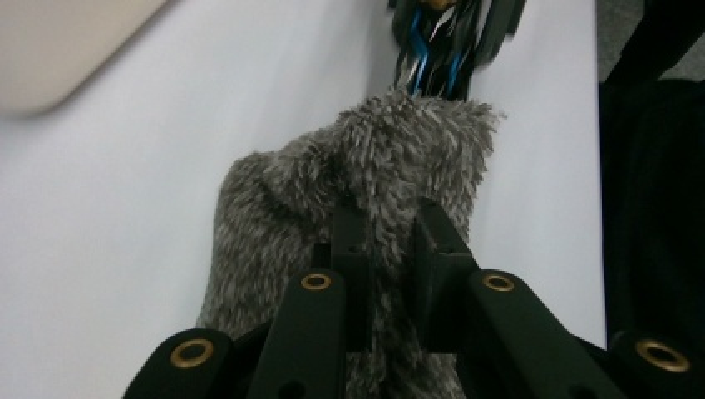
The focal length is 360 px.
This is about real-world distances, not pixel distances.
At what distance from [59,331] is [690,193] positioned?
0.383 metres

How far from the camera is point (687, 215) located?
0.786 ft

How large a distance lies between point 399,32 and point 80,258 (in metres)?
0.194

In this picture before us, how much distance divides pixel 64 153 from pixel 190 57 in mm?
90

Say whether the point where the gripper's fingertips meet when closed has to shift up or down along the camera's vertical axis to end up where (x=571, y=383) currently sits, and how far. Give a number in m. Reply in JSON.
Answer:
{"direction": "down", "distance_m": 0.017}

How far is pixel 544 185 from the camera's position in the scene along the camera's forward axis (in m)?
0.191

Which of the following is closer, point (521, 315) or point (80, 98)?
point (521, 315)

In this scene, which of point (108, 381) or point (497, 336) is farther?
point (108, 381)

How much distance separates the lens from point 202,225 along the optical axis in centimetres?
18.6

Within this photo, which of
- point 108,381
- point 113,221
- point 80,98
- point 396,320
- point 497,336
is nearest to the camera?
point 497,336

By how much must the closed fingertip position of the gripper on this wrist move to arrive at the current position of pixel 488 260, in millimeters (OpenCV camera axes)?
(58, 23, 65)

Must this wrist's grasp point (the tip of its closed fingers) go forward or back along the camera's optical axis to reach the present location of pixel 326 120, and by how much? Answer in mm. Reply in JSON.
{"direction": "forward", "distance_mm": 91}

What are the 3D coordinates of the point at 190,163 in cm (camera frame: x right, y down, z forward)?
(-8.9, -2.0, 19.8)

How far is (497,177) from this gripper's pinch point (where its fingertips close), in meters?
0.106

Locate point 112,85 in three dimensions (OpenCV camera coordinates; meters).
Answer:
(-0.144, -0.068, 0.215)

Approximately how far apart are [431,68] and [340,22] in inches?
3.74

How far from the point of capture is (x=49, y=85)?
0.637 ft

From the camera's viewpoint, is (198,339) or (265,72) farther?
(265,72)

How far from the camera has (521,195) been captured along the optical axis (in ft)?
0.621

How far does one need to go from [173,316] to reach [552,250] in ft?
0.619

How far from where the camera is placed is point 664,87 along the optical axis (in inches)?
13.65

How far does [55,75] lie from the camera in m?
0.195

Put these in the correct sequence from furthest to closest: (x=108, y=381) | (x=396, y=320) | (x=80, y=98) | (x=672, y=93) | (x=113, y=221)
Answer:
(x=672, y=93) → (x=80, y=98) → (x=113, y=221) → (x=108, y=381) → (x=396, y=320)

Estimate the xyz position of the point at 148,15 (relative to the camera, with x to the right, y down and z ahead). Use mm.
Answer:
(-126, -114, 222)

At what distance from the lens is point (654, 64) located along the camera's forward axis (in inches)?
17.01

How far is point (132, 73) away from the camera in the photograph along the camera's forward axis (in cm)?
21.7

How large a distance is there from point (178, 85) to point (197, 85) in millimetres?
11
